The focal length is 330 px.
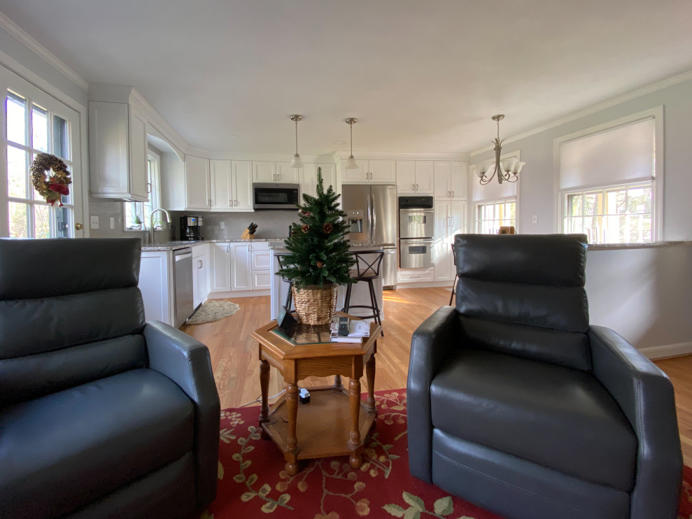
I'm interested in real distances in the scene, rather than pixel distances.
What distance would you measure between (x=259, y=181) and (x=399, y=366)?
13.2 feet

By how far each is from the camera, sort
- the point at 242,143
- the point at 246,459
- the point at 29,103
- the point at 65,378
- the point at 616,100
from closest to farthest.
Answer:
the point at 65,378 → the point at 246,459 → the point at 29,103 → the point at 616,100 → the point at 242,143

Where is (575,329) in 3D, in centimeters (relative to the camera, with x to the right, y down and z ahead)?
(104, 32, 148)

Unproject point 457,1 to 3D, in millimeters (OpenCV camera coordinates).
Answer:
(649, -1497, 1882)

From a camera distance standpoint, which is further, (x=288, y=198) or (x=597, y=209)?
(x=288, y=198)

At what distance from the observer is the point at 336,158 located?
550 centimetres

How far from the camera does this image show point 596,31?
7.21 ft

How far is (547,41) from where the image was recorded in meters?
2.30

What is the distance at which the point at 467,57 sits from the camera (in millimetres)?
2503

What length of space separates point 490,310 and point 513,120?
3.32 metres

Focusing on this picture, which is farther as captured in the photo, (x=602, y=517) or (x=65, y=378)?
(x=65, y=378)

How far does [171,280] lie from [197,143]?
260cm

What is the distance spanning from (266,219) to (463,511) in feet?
17.0

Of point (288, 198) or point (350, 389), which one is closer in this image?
point (350, 389)

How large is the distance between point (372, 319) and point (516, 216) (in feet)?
8.83

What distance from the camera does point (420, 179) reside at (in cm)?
562

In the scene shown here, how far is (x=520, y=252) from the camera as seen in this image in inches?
64.8

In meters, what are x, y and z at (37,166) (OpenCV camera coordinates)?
(-2.08, -0.63, 2.19)

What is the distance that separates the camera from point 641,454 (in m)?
0.93

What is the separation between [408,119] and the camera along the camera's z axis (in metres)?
3.86

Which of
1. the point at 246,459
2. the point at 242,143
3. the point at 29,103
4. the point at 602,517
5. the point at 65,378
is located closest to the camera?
the point at 602,517

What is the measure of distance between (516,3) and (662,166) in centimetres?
221

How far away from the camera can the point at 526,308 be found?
159 cm
